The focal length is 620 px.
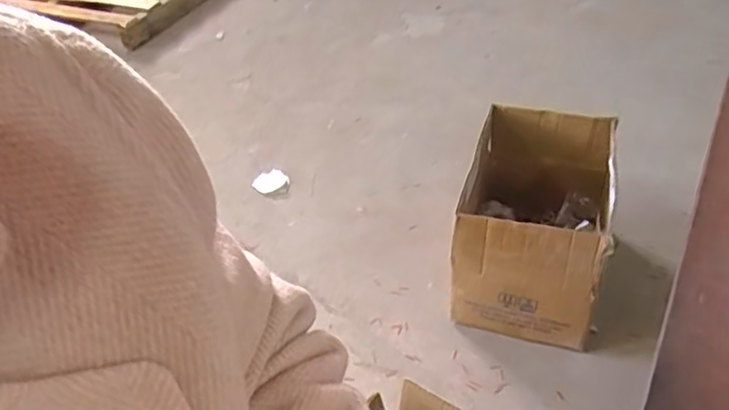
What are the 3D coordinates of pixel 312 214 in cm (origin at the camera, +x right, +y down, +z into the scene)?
(-13.5, 2.5, 162.0)

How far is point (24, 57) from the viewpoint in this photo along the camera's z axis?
227mm

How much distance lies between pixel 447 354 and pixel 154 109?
1099 millimetres

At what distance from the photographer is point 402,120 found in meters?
1.917

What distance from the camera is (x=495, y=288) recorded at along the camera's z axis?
1200 millimetres

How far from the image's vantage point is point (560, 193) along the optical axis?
1.372 metres

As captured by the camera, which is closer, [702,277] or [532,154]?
[702,277]

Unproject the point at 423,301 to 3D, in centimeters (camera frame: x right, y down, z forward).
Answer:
(13.0, 21.2, 136.7)

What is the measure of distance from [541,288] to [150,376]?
1017 mm

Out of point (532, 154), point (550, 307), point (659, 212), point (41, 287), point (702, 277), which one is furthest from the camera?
point (659, 212)

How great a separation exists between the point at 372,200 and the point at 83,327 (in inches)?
57.98

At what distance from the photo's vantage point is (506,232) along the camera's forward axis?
1121 mm

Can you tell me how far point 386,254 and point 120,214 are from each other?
49.96 inches

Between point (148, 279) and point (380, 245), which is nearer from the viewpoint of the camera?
point (148, 279)

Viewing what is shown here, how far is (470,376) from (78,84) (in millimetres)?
1116

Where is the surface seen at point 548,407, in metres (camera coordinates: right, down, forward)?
(0.347, 0.382, 1.172)

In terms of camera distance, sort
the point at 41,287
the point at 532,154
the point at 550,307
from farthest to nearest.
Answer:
the point at 532,154
the point at 550,307
the point at 41,287

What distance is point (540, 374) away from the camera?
3.992 feet

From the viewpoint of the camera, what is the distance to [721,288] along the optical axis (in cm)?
46.5

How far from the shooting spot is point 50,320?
0.218 metres

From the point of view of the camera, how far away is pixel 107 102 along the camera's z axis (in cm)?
24.3

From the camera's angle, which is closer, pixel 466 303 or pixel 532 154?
pixel 466 303

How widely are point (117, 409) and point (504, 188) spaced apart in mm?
1282
